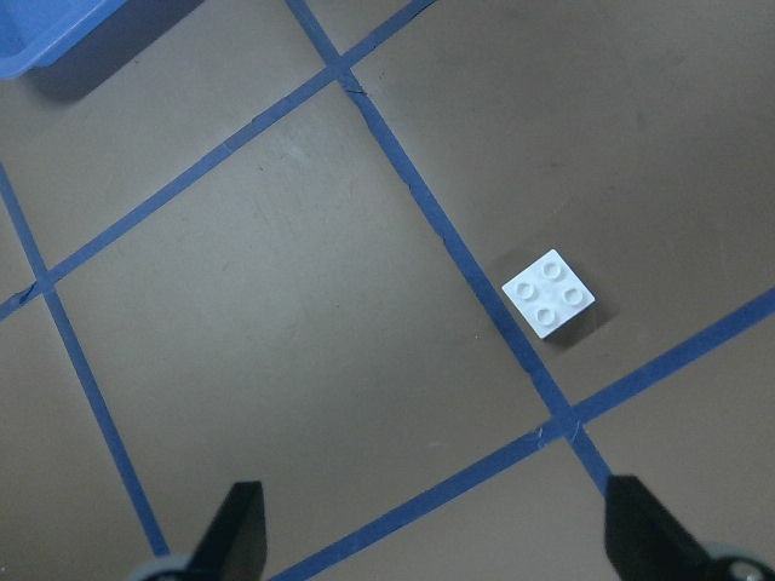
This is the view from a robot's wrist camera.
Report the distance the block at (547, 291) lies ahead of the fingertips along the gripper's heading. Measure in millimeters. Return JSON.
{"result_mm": 119}
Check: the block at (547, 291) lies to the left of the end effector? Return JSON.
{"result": false}
